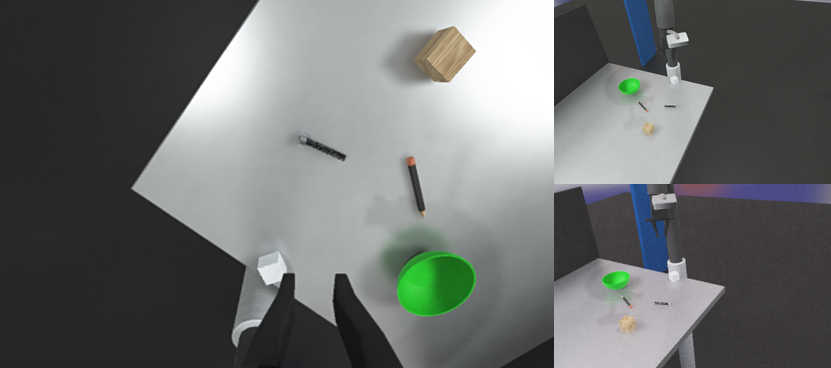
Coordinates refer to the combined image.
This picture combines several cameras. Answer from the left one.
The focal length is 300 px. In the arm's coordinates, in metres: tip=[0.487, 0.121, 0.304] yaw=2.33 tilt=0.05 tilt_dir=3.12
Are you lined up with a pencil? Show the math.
Pencil: at (416, 185)
Spot straight below the gripper: (298, 162)
Gap right in the picture ≈ 0.166 m
Gap up in the picture ≈ -0.030 m
Picture right, in the arm's axes = (cos(yaw), sin(yaw)) = (cos(2.33), sin(2.33)) = (-0.688, 0.725)
Picture up, in the arm's axes = (-sin(yaw), cos(yaw)) = (-0.725, -0.688)
Move = gap right · picture right + gap up · picture up = 0.166 · (-0.688, 0.725) + (-0.030) · (-0.725, -0.688) = (-0.092, 0.141) m
Goal = tip + move = (0.487, 0.121) + (-0.092, 0.141) = (0.395, 0.262) m
Length of the move = √((-0.092)² + 0.141²) = 0.168 m
Lined up (within 0.02 m)? 0.168 ≥ 0.02, so no
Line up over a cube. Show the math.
Cube: at (271, 268)
Spot straight below the gripper: (298, 162)
Gap right in the picture ≈ -0.039 m
Gap up in the picture ≈ -0.152 m
Picture right, in the arm's axes = (cos(yaw), sin(yaw)) = (cos(2.33), sin(2.33)) = (-0.688, 0.725)
Picture up, in the arm's axes = (-sin(yaw), cos(yaw)) = (-0.725, -0.688)
Move = gap right · picture right + gap up · picture up = -0.039 · (-0.688, 0.725) + (-0.152) · (-0.725, -0.688) = (0.137, 0.076) m
Goal = tip + move = (0.487, 0.121) + (0.137, 0.076) = (0.624, 0.197) m
Length of the move = √(0.137² + 0.076²) = 0.157 m
Lined up before the move (within 0.02 m)? 0.157 ≥ 0.02, so no
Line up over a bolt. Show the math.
Bolt: at (319, 147)
Spot straight below the gripper: (298, 162)
Gap right in the picture ≈ 0.028 m
Gap up in the picture ≈ 0.023 m
Picture right, in the arm's axes = (cos(yaw), sin(yaw)) = (cos(2.33), sin(2.33)) = (-0.688, 0.725)
Picture up, in the arm's axes = (-sin(yaw), cos(yaw)) = (-0.725, -0.688)
Move = gap right · picture right + gap up · picture up = 0.028 · (-0.688, 0.725) + 0.023 · (-0.725, -0.688) = (-0.036, 0.004) m
Goal = tip + move = (0.487, 0.121) + (-0.036, 0.004) = (0.451, 0.125) m
Length of the move = √((-0.036)² + 0.004²) = 0.036 m
Lined up before the move (within 0.02 m)? 0.036 ≥ 0.02, so no
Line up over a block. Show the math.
Block: at (444, 54)
Spot straight below the gripper: (298, 162)
Gap right in the picture ≈ 0.154 m
Gap up in the picture ≈ 0.128 m
Picture right, in the arm's axes = (cos(yaw), sin(yaw)) = (cos(2.33), sin(2.33)) = (-0.688, 0.725)
Picture up, in the arm's axes = (-sin(yaw), cos(yaw)) = (-0.725, -0.688)
Move = gap right · picture right + gap up · picture up = 0.154 · (-0.688, 0.725) + 0.128 · (-0.725, -0.688) = (-0.199, 0.024) m
Goal = tip + move = (0.487, 0.121) + (-0.199, 0.024) = (0.288, 0.145) m
Length of the move = √((-0.199)² + 0.024²) = 0.200 m
Lined up before the move (within 0.02 m)? 0.200 ≥ 0.02, so no
